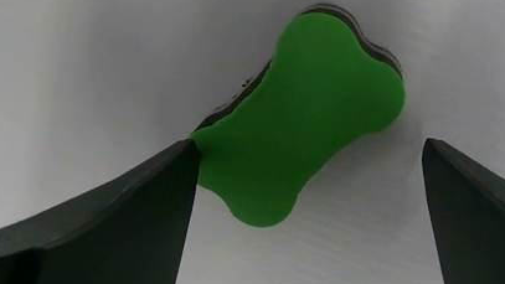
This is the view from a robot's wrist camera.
<question>Locate the green eraser and estimate the distance from the camera (inches). Not visible? Then just say "can't see it".</question>
<answer>(305, 110), 5.7 in</answer>
